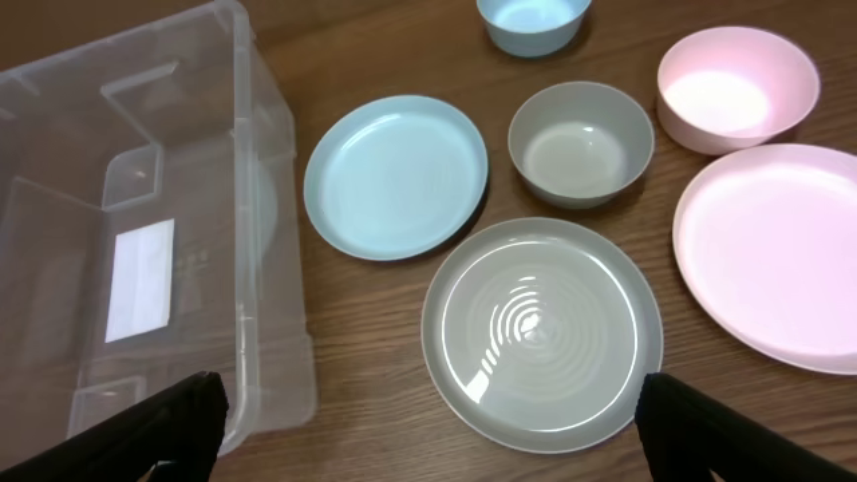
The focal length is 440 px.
Query: would the light blue plate at (x=395, y=174) be more than 10 inches across
Result: No
Query: Which of the grey plate at (x=541, y=335) and the light blue plate at (x=395, y=174) is at the greater distance from the camera?
Result: The light blue plate
